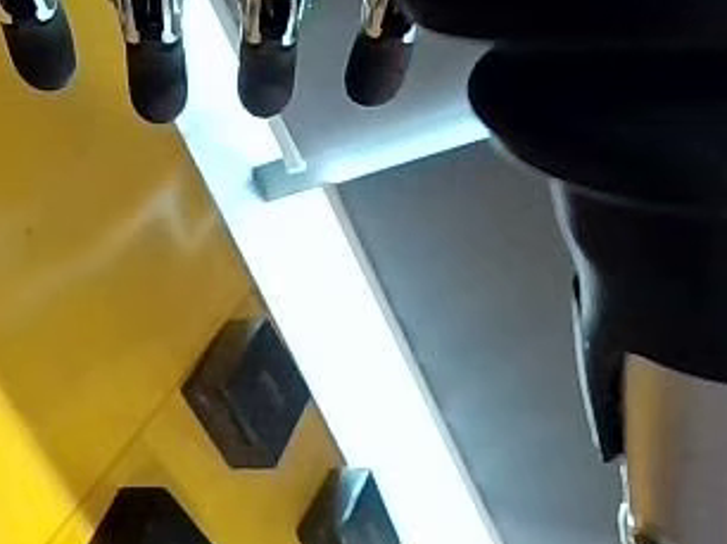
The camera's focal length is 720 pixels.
- The surface at x=305, y=538 from the surface at x=27, y=452, distance? No need to be exact.
- about 330 millimeters
- How far is the surface at x=143, y=378 beyond the surface at x=24, y=13 as seen from the camera? No need to be exact.
- about 427 millimeters
- depth of the surface at x=53, y=376
No need to be exact.
- about 498 millimeters
